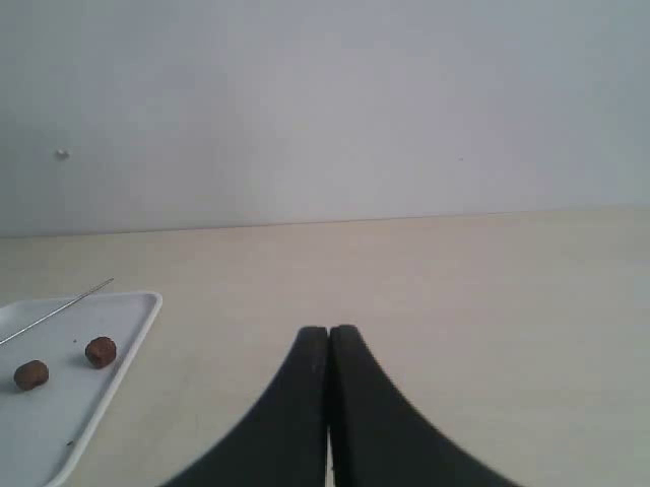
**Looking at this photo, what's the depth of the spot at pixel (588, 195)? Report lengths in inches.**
Roughly 26.3 inches

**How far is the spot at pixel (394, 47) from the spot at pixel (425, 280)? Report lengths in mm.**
Roughly 277 millimeters

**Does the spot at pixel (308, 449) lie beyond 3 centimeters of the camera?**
Yes

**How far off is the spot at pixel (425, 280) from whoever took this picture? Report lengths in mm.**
Roughly 550 millimeters

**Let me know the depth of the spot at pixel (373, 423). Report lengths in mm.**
Roughly 76 millimeters

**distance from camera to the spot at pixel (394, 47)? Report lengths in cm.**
Roughly 59.6 centimeters

